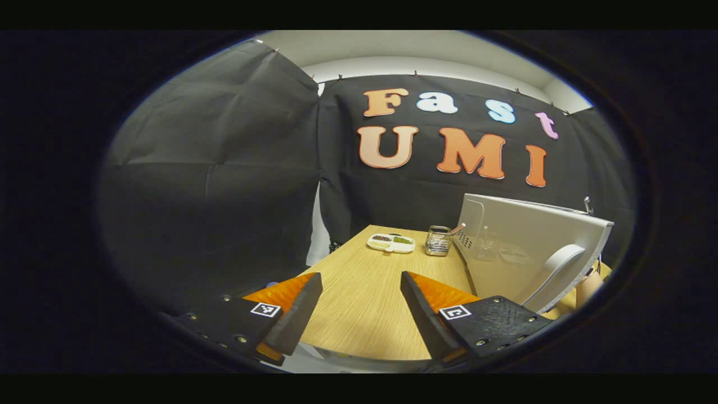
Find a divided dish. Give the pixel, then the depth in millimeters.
(391, 242), 623mm
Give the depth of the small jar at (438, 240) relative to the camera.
545mm
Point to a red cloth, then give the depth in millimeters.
I don't see any red cloth in this image.
